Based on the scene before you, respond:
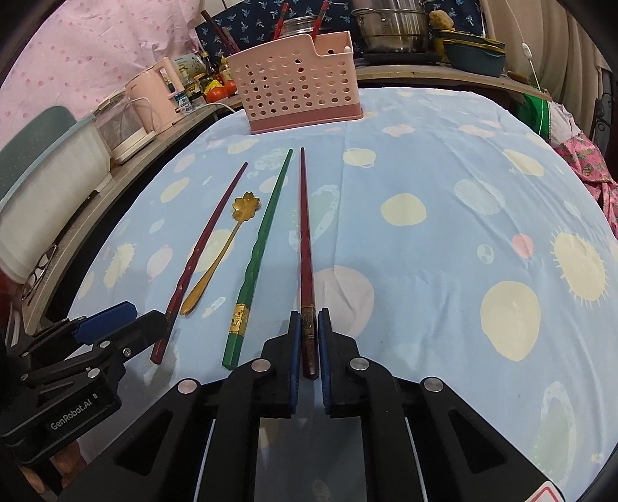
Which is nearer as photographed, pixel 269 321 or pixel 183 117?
pixel 269 321

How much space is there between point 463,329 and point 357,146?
209mm

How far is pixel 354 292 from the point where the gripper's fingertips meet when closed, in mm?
30

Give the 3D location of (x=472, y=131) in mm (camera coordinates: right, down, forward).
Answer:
(209, -165, 222)

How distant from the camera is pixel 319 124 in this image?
12.03 inches

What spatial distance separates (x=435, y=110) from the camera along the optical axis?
0.284 m

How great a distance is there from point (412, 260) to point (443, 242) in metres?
0.027

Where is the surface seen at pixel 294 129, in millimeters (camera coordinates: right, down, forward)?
(-24, -192, 316)

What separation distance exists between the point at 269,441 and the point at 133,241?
0.276 m

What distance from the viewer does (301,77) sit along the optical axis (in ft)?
0.877

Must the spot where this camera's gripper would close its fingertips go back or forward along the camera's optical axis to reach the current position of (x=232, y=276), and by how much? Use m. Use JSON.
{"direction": "forward", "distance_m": 0.034}

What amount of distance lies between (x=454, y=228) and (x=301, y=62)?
0.294 m

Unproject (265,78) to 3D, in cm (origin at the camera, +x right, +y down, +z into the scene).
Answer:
(-6.7, -26.9, 27.7)

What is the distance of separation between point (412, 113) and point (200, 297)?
35.7cm

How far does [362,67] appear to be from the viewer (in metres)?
0.581

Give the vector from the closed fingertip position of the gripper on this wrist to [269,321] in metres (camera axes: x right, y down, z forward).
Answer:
(-0.025, -0.001, 0.005)

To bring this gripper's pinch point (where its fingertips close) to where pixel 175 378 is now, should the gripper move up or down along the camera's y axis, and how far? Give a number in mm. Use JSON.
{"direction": "down", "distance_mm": 39}

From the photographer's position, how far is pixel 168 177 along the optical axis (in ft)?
1.111

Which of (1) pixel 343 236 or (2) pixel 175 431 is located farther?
(1) pixel 343 236

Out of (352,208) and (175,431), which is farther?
(352,208)

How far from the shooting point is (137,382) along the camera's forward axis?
0.123 metres

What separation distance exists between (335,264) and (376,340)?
2.16 inches

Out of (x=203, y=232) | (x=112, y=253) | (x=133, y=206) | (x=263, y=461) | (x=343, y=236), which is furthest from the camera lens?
(x=133, y=206)

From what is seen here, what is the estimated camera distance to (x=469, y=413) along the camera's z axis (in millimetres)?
47

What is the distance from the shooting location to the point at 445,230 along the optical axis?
142 millimetres

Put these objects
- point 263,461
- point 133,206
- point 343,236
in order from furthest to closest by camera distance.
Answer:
point 133,206 → point 343,236 → point 263,461

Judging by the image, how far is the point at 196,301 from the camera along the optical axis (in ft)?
0.502
